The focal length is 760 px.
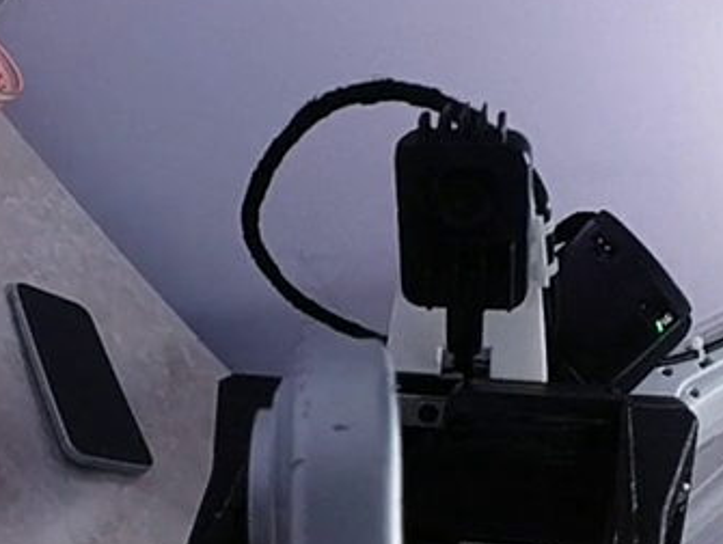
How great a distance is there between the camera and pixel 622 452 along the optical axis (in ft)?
0.621

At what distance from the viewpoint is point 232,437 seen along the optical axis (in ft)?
0.633

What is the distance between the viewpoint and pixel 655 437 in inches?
7.33

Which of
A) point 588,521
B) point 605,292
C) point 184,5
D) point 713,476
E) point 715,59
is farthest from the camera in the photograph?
point 184,5

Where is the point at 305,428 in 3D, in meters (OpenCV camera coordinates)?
(-0.006, 0.016, 0.077)

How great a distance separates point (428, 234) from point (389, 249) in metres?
0.515

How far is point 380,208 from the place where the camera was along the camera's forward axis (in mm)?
710

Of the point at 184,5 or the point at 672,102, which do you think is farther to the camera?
the point at 184,5

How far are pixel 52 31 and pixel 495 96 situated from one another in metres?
0.460

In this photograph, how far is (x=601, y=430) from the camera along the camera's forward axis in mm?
205

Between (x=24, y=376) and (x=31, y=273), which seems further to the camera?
(x=31, y=273)

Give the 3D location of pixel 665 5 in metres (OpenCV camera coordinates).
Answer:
(0.286, -0.246, 0.645)

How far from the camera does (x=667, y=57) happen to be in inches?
25.70

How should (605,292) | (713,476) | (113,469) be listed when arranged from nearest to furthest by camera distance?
(605,292), (113,469), (713,476)

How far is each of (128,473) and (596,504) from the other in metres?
0.324

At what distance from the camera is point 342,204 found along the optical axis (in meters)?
0.714

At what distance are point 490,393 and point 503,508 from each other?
0.034 m

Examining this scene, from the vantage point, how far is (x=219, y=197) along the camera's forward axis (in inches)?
28.71

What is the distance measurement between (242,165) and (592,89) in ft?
1.108

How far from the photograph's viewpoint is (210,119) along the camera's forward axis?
720 millimetres

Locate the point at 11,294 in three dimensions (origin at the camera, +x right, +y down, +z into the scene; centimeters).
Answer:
(-23.4, 1.6, 47.5)

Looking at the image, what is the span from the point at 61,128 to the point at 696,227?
2.103 ft

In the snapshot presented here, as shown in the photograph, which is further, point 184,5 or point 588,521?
point 184,5
